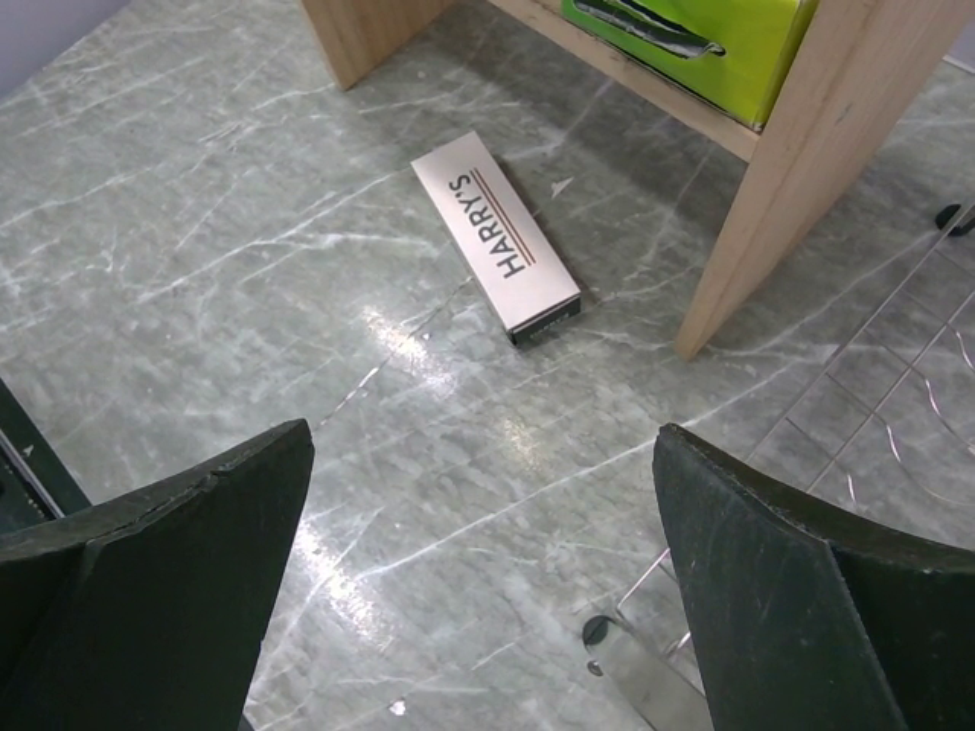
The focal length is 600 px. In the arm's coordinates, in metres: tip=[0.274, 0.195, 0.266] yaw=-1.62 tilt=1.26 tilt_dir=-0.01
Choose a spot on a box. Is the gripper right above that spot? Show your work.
Box: pixel (526, 282)
Going straight down, the gripper lands at: (544, 538)
Gap right in the image ≈ -0.006 m
Gap up in the image ≈ 0.167 m
Image right, in the arm's axes = (cos(yaw), sin(yaw)) = (cos(-1.62), sin(-1.62)) = (-0.049, -0.999)
Image up, in the arm's axes = (-sin(yaw), cos(yaw)) = (0.999, -0.049)
Move = gap right * image right + gap up * image up = -0.006 * (-0.049, -0.999) + 0.167 * (0.999, -0.049) = (0.167, -0.002) m
Goal = tip + move = (0.274, 0.195) + (0.167, -0.002) = (0.441, 0.193) m
Distance to move = sqrt(0.167^2 + (-0.002)^2) = 0.167 m
Lined up (within 0.02 m)? 0.167 >= 0.02, so no
